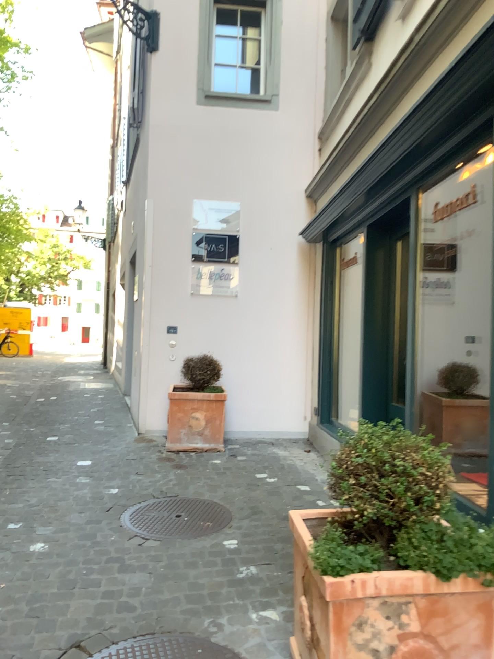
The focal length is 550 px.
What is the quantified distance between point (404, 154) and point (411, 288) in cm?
78

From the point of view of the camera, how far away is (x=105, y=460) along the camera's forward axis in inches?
183

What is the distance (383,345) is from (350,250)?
3.40ft

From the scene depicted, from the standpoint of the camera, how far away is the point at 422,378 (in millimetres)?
3332

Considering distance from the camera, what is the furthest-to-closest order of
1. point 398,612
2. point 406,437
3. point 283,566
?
1. point 283,566
2. point 406,437
3. point 398,612

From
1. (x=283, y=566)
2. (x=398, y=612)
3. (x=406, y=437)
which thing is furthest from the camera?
(x=283, y=566)

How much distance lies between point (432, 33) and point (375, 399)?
2594 millimetres

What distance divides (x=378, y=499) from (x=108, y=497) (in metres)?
2.53

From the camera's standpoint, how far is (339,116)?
477 centimetres

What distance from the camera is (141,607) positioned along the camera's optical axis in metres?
2.43

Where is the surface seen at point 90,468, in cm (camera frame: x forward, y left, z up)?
(441, 127, -113)

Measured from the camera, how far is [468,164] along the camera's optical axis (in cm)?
270

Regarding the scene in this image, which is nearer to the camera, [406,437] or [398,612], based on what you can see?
[398,612]

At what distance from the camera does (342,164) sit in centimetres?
459

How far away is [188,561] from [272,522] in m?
0.70

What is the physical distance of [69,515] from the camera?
345 cm

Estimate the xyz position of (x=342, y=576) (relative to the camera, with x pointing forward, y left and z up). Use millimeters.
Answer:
(1614, -277, -733)

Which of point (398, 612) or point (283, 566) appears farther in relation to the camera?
point (283, 566)

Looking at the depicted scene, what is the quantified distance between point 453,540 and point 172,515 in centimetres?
220

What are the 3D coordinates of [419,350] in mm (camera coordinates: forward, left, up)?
(3348, -1047, -138)

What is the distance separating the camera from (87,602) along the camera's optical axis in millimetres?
2461

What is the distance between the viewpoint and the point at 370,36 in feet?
13.3
